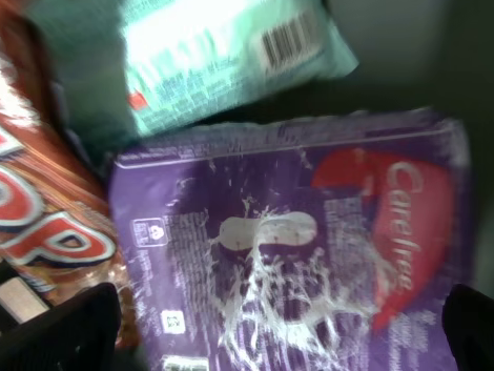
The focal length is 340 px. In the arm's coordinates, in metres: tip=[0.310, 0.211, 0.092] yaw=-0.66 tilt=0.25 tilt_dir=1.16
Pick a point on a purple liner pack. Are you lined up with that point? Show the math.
Purple liner pack: at (293, 220)
Going straight down, the gripper lands at: (280, 271)
Gap right in the picture ~ 0.004 m
Gap up in the picture ~ 0.017 m
Picture right, in the arm's axes = (cos(yaw), sin(yaw)) = (cos(-0.66), sin(-0.66)) = (0.790, -0.613)
Picture up, in the arm's axes = (-sin(yaw), cos(yaw)) = (0.613, 0.790)
Move = gap right * picture right + gap up * picture up = 0.004 * (0.790, -0.613) + 0.017 * (0.613, 0.790) = (0.014, 0.011) m
Target = tip + move = (0.310, 0.211) + (0.014, 0.011) = (0.324, 0.222) m
Length of the move = sqrt(0.014**2 + 0.011**2) = 0.018 m
Lined up (within 0.02 m)? 0.018 < 0.02, so yes
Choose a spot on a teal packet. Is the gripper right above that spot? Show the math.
Teal packet: at (167, 57)
Going straight down, the gripper lands at: (280, 271)
Gap right in the picture ~ -0.040 m
Gap up in the picture ~ 0.070 m
Picture right, in the arm's axes = (cos(yaw), sin(yaw)) = (cos(-0.66), sin(-0.66)) = (0.790, -0.613)
Picture up, in the arm's axes = (-sin(yaw), cos(yaw)) = (0.613, 0.790)
Move = gap right * picture right + gap up * picture up = -0.040 * (0.790, -0.613) + 0.070 * (0.613, 0.790) = (0.011, 0.080) m
Target = tip + move = (0.310, 0.211) + (0.011, 0.080) = (0.321, 0.291) m
Length of the move = sqrt(0.011**2 + 0.080**2) = 0.081 m
Lined up (within 0.02 m)? 0.081 >= 0.02, so no
